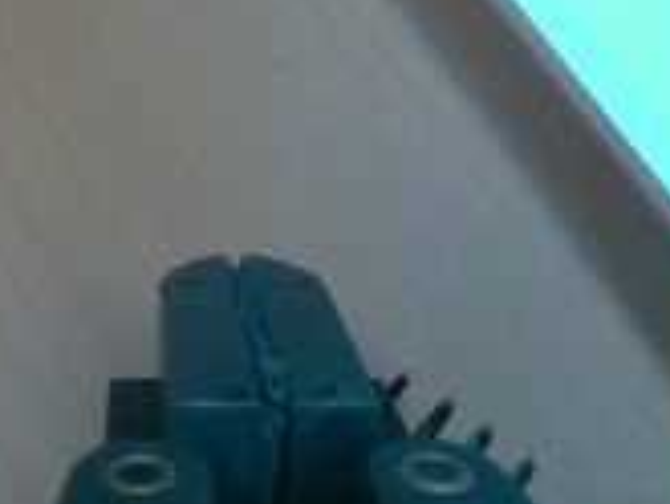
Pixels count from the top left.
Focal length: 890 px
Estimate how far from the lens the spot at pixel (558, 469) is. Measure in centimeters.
12.8 cm
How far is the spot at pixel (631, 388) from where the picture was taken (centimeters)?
13.4 cm
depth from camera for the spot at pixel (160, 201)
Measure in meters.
0.131 m
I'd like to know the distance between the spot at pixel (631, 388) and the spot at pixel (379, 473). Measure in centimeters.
7.2 cm
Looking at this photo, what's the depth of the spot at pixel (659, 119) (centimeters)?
15.3 cm
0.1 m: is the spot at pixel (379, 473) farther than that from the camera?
no
